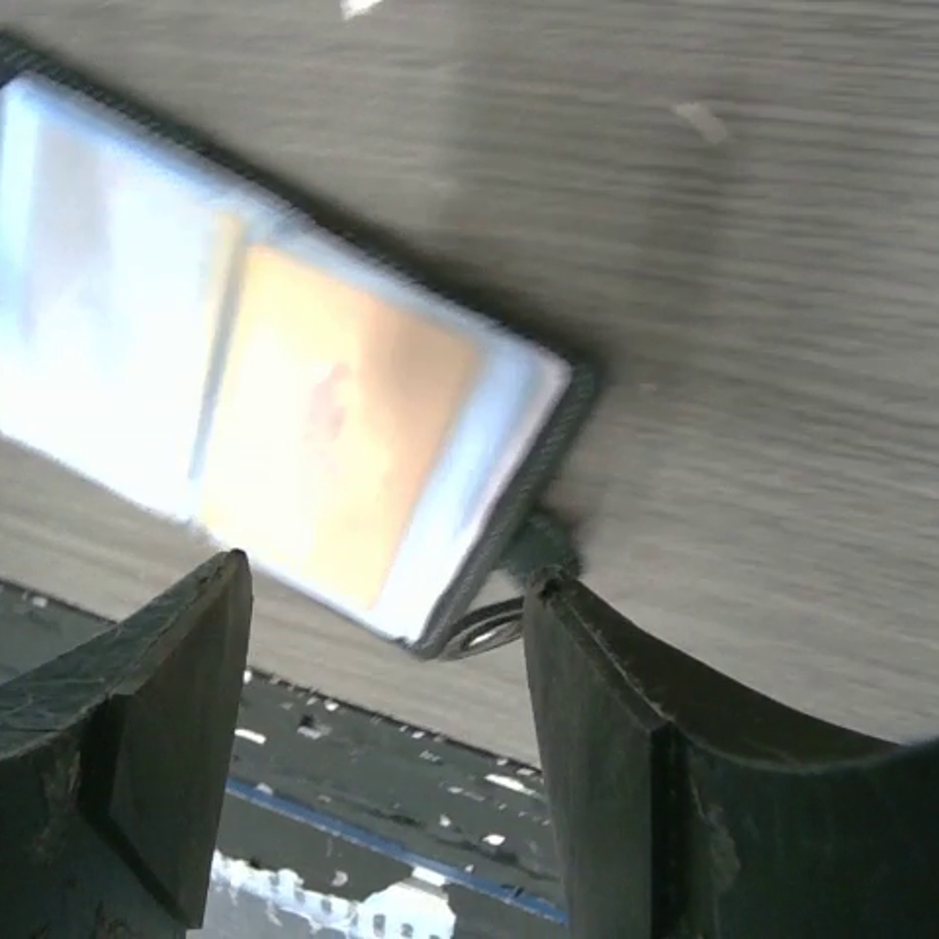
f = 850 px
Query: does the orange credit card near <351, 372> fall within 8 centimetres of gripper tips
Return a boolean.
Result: True
